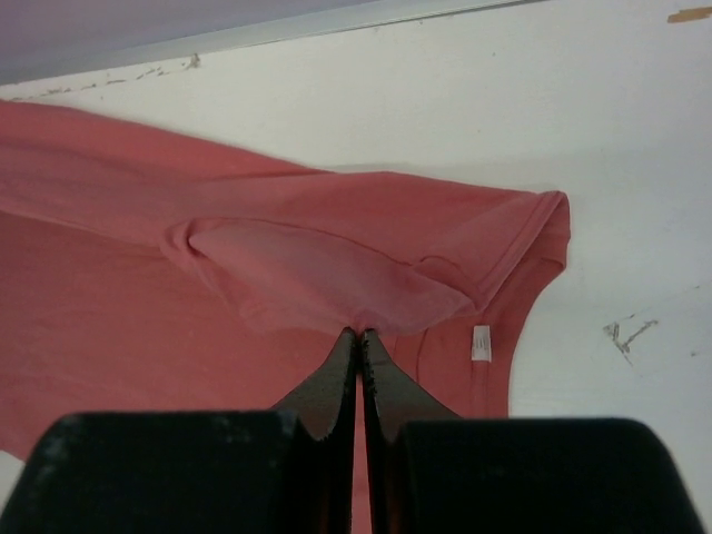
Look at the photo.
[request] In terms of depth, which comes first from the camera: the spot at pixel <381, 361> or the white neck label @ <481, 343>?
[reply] the spot at pixel <381, 361>
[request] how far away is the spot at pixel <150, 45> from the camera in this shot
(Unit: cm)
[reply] 40.9 centimetres
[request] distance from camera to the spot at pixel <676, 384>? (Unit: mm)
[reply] 310 millimetres
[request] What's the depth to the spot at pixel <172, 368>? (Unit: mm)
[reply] 404 millimetres
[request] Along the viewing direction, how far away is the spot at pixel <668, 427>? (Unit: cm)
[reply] 31.1 centimetres
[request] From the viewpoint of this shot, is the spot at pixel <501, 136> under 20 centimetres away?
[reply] no
